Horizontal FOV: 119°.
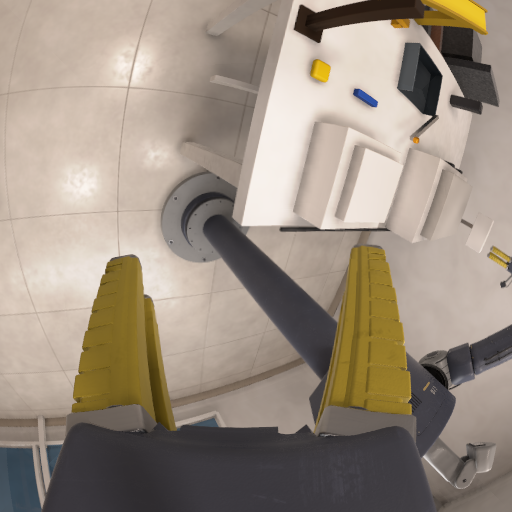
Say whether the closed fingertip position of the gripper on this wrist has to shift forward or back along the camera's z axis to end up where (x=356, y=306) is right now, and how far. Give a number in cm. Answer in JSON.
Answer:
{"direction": "back", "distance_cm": 5.8}

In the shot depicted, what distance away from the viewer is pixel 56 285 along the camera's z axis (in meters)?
1.050

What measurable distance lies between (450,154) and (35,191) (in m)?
2.054

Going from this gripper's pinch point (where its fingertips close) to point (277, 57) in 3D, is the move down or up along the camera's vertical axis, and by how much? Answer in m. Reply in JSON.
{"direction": "up", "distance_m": 0.395}

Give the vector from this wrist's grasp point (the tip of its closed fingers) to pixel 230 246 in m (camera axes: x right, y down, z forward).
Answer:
(-0.098, -0.053, 0.857)

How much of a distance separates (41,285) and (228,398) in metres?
2.105

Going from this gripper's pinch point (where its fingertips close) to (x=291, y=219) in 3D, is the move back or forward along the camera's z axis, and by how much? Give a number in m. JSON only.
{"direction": "forward", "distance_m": 0.439}

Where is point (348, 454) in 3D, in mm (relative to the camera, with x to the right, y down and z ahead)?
(20, 42, 37)

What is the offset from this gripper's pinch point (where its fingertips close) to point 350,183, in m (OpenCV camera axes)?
(0.197, -0.160, 0.309)

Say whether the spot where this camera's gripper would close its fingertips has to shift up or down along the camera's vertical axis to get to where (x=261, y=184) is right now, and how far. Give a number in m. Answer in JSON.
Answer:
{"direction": "up", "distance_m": 0.162}

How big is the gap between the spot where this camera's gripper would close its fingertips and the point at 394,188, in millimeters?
548

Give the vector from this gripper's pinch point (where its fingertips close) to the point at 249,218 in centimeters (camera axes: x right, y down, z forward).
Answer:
(-0.7, -9.5, 37.6)

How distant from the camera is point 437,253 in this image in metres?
1.620

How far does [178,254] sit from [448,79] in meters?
1.641

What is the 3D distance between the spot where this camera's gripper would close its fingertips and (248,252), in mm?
794

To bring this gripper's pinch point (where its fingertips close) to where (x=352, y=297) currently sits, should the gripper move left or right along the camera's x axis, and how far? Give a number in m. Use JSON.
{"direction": "right", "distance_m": 0.046}

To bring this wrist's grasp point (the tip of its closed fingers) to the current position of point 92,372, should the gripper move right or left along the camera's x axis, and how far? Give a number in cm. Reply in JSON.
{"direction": "left", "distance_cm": 4.5}

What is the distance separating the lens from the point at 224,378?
2.360 m

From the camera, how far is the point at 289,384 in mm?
2637

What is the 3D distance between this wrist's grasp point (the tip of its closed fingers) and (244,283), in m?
0.756
